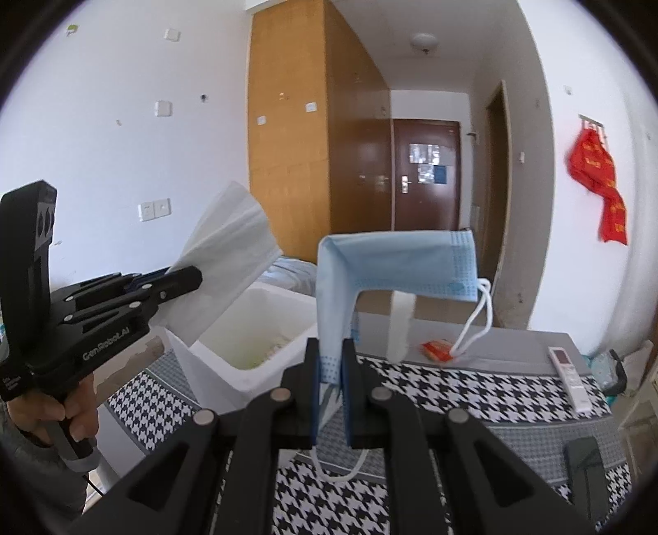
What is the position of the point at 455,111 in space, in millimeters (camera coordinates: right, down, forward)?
(1847, -2472, 2748)

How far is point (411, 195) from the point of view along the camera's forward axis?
11.490 feet

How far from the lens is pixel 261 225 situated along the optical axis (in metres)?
0.192

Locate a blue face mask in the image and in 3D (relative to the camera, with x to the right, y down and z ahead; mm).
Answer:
(395, 263), at (35, -9, 130)

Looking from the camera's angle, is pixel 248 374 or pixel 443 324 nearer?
pixel 248 374

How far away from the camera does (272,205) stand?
1.585 metres

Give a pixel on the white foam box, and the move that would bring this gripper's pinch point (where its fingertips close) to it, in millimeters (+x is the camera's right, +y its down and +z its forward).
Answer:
[263,329], offset (-106, 43, 261)

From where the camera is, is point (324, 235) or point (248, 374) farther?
point (324, 235)

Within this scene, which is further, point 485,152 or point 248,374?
point 485,152

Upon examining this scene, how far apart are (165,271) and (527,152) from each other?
1862 mm

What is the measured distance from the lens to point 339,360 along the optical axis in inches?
4.44

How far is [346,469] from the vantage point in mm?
249

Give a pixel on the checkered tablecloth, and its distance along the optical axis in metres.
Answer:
[473, 395], 0.335 metres

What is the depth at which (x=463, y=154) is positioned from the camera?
2.959m

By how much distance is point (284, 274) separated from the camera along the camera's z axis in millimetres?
1468

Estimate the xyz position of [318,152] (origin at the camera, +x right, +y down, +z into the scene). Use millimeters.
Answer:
(-63, -745, 1339)

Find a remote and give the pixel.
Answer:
(570,377)

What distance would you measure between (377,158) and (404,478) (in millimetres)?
2845

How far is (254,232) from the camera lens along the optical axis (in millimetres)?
190

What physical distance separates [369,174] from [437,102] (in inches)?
83.81

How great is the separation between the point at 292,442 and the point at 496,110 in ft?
9.415
